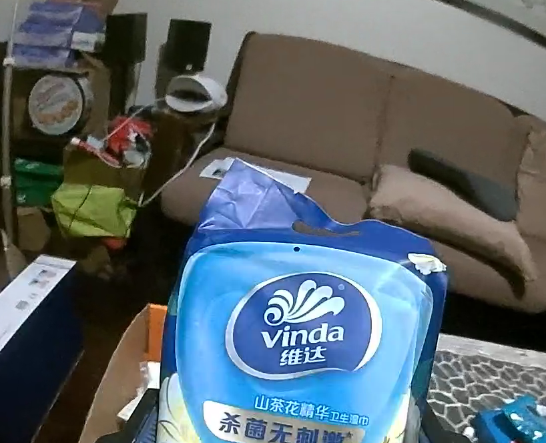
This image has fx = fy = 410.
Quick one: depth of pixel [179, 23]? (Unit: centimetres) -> 154.8 cm
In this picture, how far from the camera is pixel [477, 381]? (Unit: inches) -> 21.5 in
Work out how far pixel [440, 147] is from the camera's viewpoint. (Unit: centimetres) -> 155.6 cm
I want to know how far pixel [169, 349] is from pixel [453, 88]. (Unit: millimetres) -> 1773 mm
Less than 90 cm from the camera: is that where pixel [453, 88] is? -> No
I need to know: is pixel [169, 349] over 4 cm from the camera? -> Yes
